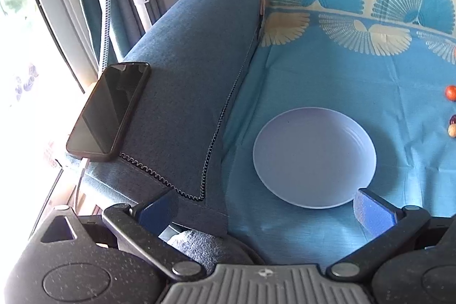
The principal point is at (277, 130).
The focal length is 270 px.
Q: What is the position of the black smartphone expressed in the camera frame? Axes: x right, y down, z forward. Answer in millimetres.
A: (-198, 12, 268)
